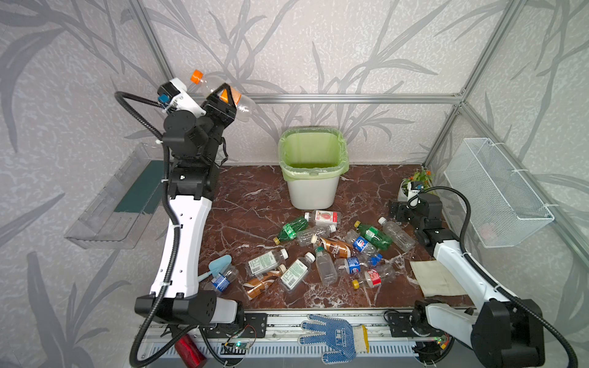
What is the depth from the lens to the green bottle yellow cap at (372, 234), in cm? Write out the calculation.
True span ≈ 17.1 cm
Edges: (354, 223), (391, 246)
Span in pixels = √((391 − 354)² + (246 − 223)²) = 44 px
Focal length ≈ 230 px
Distance from the camera = focal length × true span ÷ span in pixels = 230 × 17.1 ÷ 44 = 89.4 cm
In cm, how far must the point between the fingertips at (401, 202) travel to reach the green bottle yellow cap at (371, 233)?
17.5
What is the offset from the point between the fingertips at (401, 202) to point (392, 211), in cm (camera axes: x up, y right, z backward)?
-2.6, -6.2, 7.4
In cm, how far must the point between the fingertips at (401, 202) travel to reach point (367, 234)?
18.7
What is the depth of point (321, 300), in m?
0.806
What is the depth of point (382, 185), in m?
1.164
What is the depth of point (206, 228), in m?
1.000
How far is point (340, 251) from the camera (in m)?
0.864
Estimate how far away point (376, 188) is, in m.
1.147
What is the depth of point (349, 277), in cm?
85.7
